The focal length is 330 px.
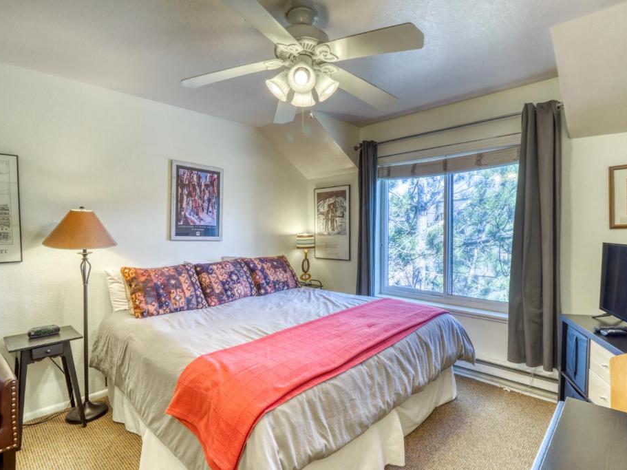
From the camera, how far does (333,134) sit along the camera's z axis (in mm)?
3548

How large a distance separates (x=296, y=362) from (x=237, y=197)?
7.98ft

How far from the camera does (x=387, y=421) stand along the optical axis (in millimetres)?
1837

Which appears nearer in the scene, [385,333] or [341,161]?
[385,333]

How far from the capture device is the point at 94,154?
8.76 feet

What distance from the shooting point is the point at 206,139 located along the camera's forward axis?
3350mm

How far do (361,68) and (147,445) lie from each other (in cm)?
265

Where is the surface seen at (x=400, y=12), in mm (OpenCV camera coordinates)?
(470, -1191, 1740)

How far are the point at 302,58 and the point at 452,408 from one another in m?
2.59

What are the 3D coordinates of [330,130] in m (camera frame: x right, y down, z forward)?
(0.18, -1.12, 3.51)

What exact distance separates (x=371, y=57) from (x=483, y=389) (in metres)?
2.78

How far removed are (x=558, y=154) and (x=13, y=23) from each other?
3.60m

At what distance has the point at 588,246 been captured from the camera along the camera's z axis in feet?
7.89

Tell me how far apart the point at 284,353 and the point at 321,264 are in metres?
2.64

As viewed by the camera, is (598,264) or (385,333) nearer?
(385,333)

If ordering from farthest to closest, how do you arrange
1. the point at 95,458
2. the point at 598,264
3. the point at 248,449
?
the point at 598,264 → the point at 95,458 → the point at 248,449

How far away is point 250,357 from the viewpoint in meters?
1.59

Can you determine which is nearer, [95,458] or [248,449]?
[248,449]

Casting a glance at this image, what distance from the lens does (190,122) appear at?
3.23m

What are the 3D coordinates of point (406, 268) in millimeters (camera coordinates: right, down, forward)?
(1043, 370, 3627)

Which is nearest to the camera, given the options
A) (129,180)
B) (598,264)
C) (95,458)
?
(95,458)

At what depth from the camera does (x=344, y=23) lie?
184cm

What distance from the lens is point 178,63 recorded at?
2302mm
